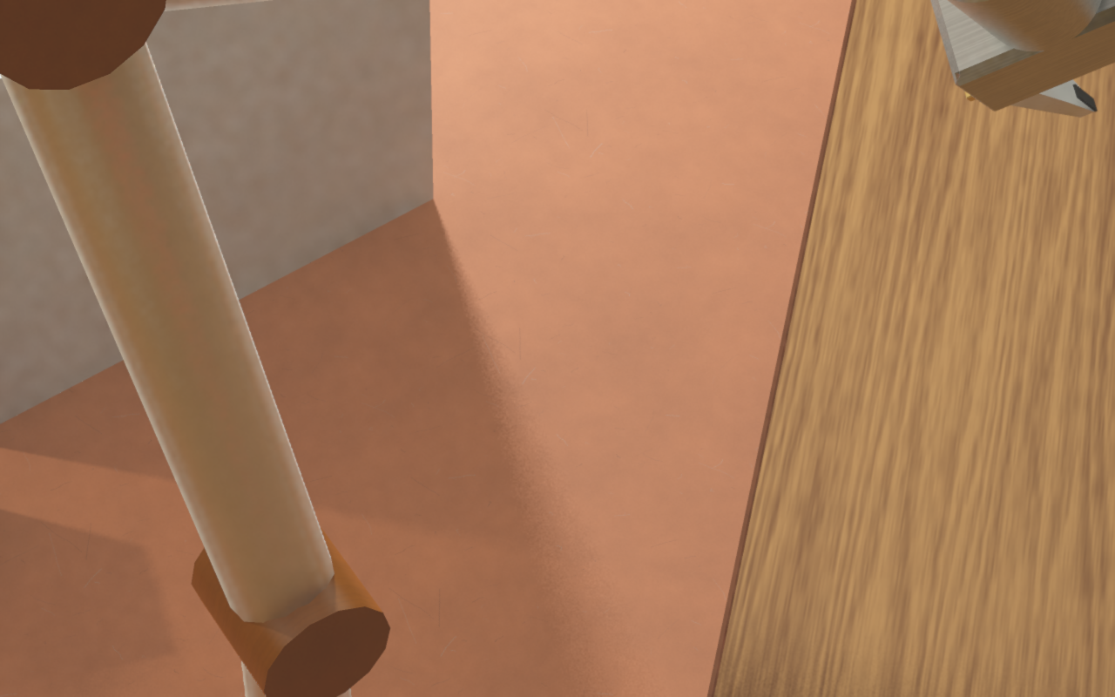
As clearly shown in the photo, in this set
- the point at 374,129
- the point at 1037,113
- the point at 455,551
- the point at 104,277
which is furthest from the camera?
the point at 1037,113

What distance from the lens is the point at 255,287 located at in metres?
1.352

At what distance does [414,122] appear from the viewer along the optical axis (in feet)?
4.437

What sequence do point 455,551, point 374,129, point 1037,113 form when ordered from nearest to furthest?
point 455,551 → point 374,129 → point 1037,113

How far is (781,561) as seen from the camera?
2.144m

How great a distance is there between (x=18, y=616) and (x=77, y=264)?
0.180 metres

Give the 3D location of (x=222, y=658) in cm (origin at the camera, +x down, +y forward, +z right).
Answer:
(14.9, 118.8, -16.2)

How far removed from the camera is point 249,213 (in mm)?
1310

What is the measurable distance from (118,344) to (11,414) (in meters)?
0.479

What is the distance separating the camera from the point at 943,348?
2.319m

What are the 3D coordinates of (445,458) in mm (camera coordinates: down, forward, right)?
(57, 1276, -58)

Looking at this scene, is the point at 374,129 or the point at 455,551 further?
the point at 374,129

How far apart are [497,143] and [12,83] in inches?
28.77

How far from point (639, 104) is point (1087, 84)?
123.1cm

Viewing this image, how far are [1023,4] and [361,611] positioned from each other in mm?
342

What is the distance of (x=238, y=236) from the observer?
1.316m

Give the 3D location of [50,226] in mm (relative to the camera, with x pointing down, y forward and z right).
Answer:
(-60, 1219, -251)

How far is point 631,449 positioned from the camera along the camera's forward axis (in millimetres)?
1284

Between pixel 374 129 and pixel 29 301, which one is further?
pixel 374 129

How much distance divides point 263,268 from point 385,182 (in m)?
0.084

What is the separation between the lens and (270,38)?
1238 millimetres

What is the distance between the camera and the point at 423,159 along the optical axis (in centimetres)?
137.8
